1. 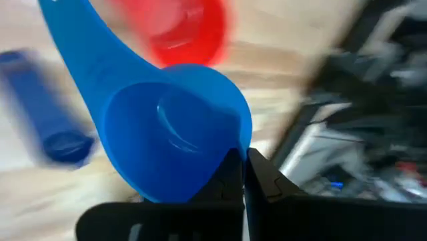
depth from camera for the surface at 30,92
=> 186 millimeters.
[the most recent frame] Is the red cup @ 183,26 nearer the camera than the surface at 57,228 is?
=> yes
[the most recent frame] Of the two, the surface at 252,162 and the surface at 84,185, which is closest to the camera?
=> The surface at 252,162 is closest.
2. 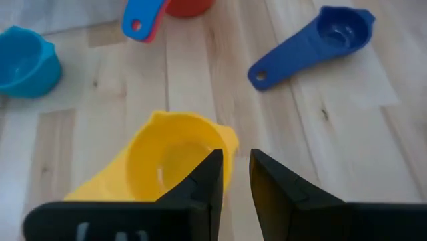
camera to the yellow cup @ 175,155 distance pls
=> It's roughly 190 millimeters from the lens.
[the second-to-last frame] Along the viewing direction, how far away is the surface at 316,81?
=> The surface at 316,81 sits about 460 millimeters away.
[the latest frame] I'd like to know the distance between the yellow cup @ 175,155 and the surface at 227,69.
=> It's about 105 millimeters.
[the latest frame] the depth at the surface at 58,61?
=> Depth: 227 millimeters.
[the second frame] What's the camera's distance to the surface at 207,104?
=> I'd say 217 millimeters.
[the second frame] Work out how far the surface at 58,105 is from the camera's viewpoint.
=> Close to 226 millimeters.
